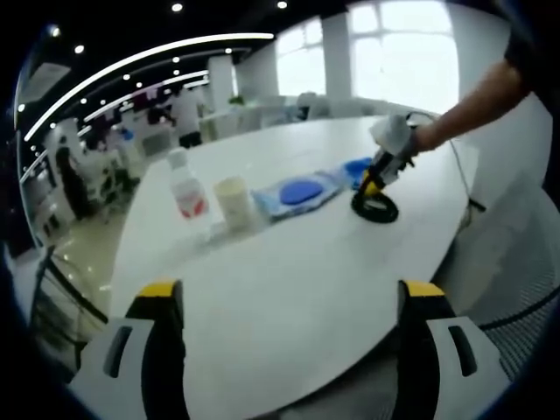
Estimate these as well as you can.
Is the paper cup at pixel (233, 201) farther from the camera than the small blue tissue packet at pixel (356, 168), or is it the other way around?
small blue tissue packet

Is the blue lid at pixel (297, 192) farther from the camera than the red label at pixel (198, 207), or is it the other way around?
blue lid

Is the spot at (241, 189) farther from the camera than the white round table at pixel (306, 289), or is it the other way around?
spot at (241, 189)

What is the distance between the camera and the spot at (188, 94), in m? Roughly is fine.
2.00

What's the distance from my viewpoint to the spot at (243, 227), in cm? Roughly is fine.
36

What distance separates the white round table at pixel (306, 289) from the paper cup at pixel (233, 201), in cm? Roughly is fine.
19

